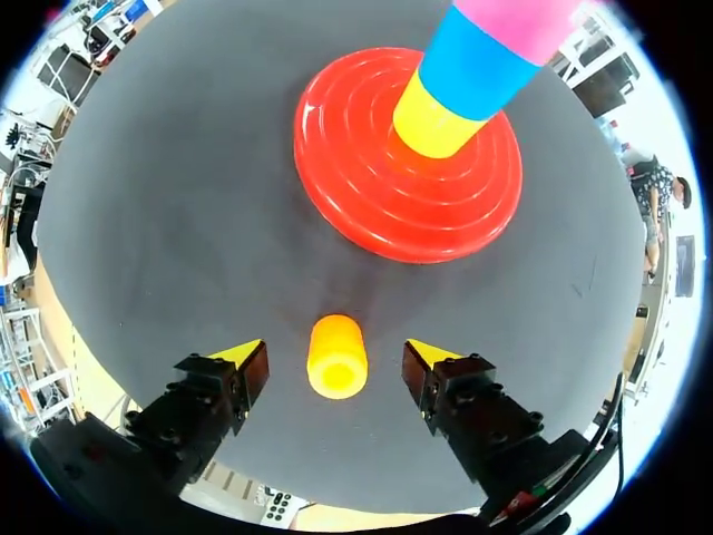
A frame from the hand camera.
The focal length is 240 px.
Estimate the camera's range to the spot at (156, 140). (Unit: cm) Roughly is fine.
approx. 14 cm
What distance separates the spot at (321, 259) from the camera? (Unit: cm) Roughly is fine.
approx. 15 cm
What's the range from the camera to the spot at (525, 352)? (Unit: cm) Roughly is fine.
approx. 15 cm
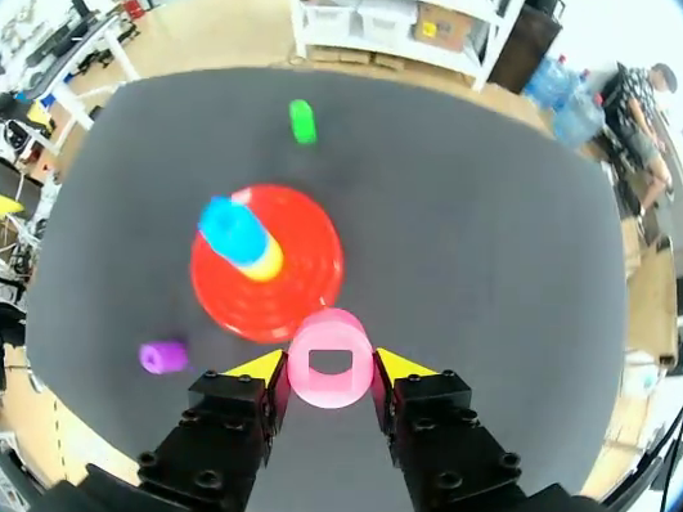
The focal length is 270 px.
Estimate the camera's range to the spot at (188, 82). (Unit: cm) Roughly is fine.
approx. 38 cm
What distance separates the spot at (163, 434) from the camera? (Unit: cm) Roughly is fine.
approx. 24 cm
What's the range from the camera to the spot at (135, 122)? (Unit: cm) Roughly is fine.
approx. 36 cm
